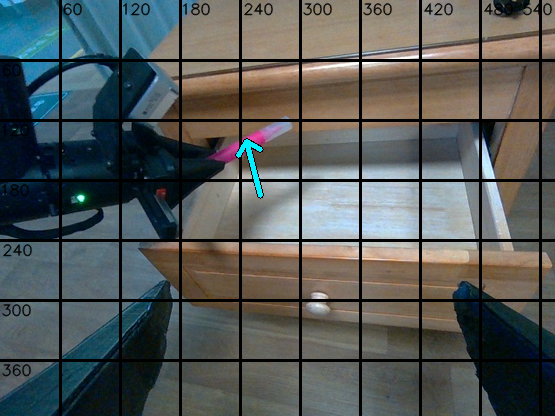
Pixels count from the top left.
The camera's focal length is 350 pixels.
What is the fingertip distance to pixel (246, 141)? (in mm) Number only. 277
